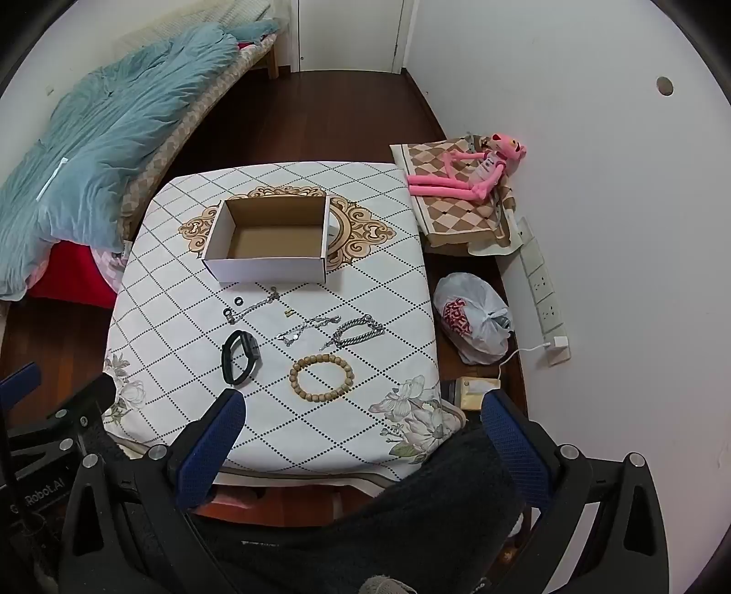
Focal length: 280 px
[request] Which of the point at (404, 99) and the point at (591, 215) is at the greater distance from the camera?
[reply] the point at (404, 99)
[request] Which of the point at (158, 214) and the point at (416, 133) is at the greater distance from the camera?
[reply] the point at (416, 133)
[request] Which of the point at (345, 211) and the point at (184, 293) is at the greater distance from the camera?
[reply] the point at (345, 211)
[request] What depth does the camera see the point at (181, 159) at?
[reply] 113.3 centimetres
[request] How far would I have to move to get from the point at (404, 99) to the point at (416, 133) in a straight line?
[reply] 48.3 centimetres
